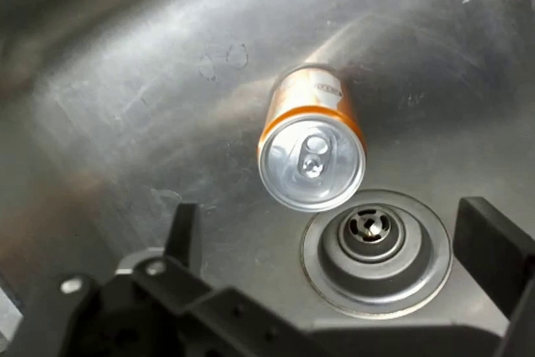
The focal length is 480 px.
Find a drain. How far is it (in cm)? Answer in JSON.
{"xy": [370, 299], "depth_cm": 36.3}
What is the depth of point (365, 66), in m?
0.311
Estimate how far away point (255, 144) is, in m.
0.339
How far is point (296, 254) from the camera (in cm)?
36.3
